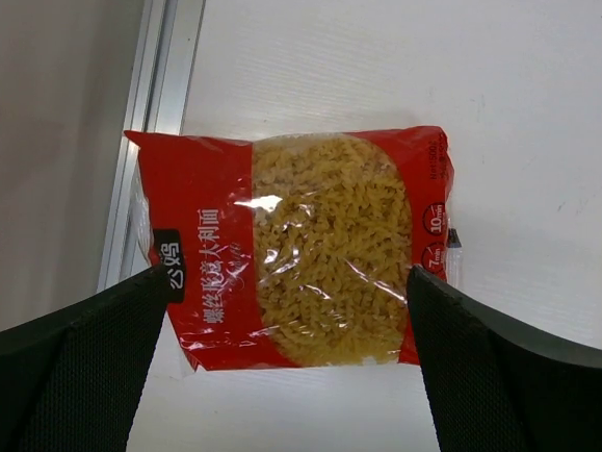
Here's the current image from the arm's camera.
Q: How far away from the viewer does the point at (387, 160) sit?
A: 260 millimeters
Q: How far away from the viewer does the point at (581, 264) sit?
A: 305 millimeters
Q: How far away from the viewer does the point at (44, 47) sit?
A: 295 millimeters
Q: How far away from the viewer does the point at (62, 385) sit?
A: 84 millimeters
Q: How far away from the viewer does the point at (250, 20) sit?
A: 293 millimeters
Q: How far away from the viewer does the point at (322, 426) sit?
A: 315 millimeters
